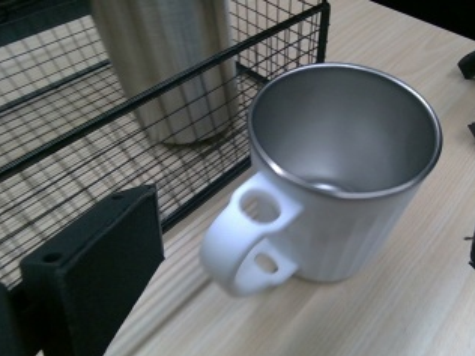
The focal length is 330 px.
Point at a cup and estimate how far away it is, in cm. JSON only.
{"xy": [343, 125], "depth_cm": 19.7}
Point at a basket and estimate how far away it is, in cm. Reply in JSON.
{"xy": [29, 111], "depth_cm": 29.4}
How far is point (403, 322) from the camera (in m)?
0.19
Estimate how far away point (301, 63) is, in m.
0.35
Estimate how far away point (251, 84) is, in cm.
32.0
